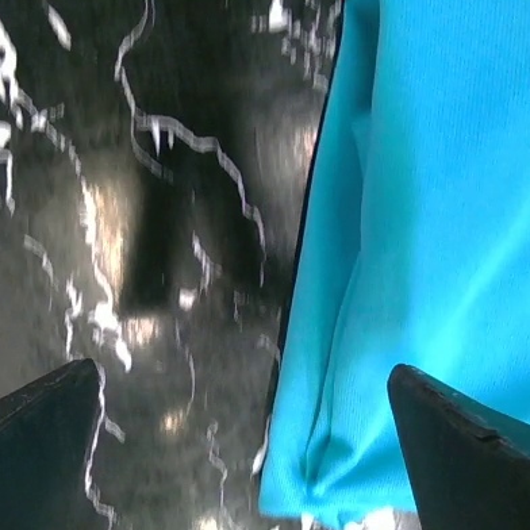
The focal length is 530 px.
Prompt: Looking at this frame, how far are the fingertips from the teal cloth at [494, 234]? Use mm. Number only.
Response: 83

